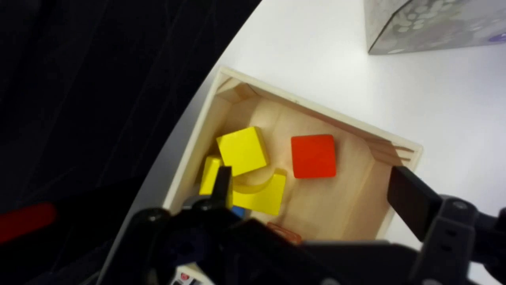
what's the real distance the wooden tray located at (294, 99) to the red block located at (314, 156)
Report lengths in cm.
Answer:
4.9 cm
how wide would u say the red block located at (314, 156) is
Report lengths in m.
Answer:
0.029 m
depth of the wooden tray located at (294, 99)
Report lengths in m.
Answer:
0.169 m
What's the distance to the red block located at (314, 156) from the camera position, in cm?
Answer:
19.9 cm
